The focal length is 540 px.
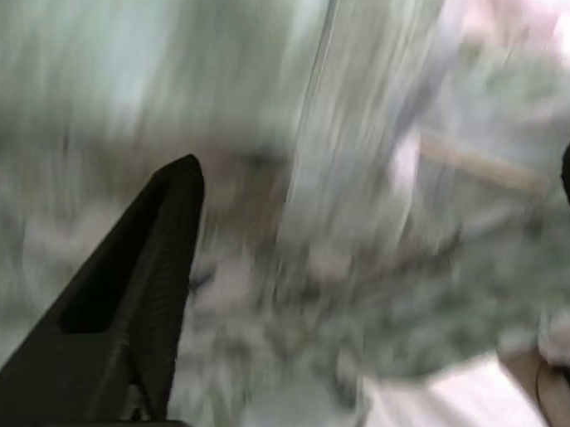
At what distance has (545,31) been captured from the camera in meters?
1.10

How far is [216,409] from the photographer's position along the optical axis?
55.7 centimetres

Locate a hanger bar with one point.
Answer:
(484, 170)

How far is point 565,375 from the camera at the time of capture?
1516 mm

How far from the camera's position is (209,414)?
21.75 inches

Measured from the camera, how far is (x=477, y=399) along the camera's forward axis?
716mm

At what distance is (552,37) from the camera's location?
108.3 cm

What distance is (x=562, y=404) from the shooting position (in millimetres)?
1503
